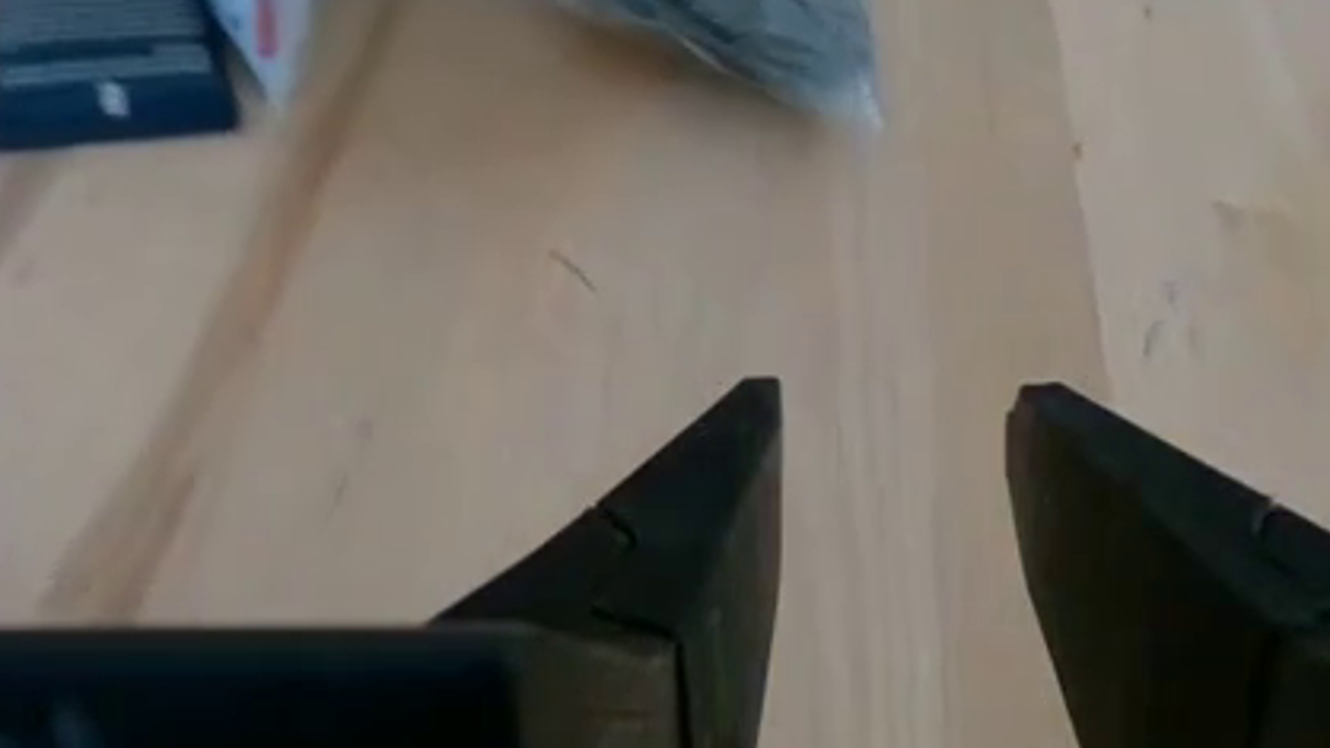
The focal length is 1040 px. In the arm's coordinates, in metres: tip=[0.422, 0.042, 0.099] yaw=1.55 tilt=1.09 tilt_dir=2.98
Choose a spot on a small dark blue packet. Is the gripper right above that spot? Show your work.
Small dark blue packet: pixel (103, 62)
Spot straight below the gripper: (704, 711)
Error right in the image ≈ -0.136 m
Error up in the image ≈ 0.109 m
Image right, in the arm's axes = (cos(yaw), sin(yaw)) = (cos(1.55), sin(1.55)) = (0.021, 1.000)
Image up, in the arm's axes = (-sin(yaw), cos(yaw)) = (-1.000, 0.021)
Move = error right × image right + error up × image up = -0.136 × (0.021, 1.000) + 0.109 × (-1.000, 0.021) = (-0.112, -0.134) m
Goal = tip + move = (0.422, 0.042) + (-0.112, -0.134) = (0.310, -0.092) m
Distance to move = √((-0.112)² + (-0.134)²) = 0.175 m
Lined up (within 0.02 m)? 0.175 ≥ 0.02, so no
